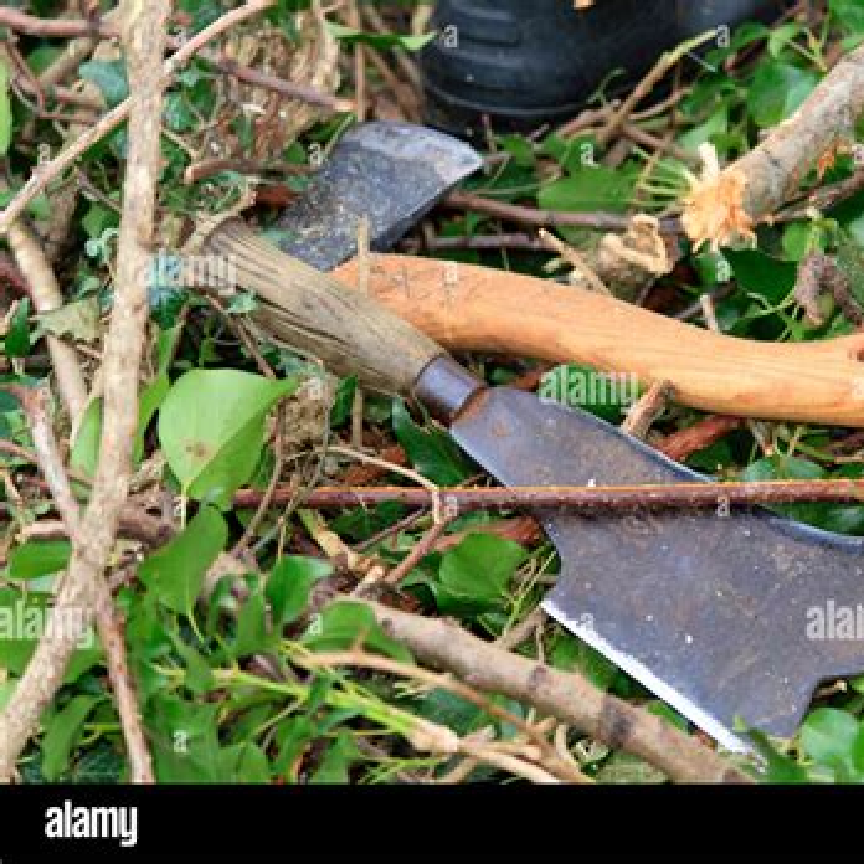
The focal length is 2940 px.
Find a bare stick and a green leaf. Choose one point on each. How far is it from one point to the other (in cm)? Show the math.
Bare stick: pixel (577, 495), depth ~ 139.1 cm
Green leaf: pixel (217, 430), depth ~ 135.9 cm
Difference in the image plane ~ 16.9 cm
Depth difference = 139.1 - 135.9 = 3.2 cm
Total distance = sqrt(difference in the image plane**2 + depth difference**2) = sqrt(16.9**2 + 3.2**2) = 17.2 cm
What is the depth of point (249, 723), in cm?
129.8
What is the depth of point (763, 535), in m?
1.390
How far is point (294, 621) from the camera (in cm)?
131.8
